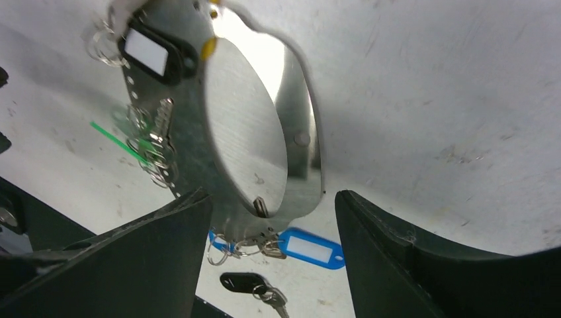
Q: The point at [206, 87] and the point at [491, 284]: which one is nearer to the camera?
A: point at [491, 284]
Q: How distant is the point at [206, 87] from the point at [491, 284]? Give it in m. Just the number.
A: 0.15
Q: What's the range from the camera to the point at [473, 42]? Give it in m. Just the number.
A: 0.11
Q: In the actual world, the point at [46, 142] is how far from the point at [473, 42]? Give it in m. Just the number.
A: 0.31
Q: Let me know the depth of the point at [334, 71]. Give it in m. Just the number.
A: 0.14
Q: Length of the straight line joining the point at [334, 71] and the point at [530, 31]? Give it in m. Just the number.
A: 0.07
